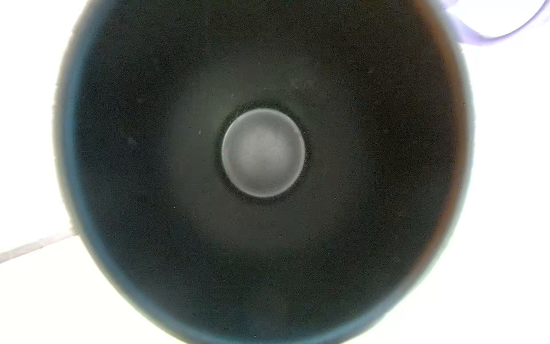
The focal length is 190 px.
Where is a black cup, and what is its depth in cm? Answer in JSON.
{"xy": [289, 267], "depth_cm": 9.0}
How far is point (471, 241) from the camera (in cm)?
18.2
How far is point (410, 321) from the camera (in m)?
0.177
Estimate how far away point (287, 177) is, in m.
0.145
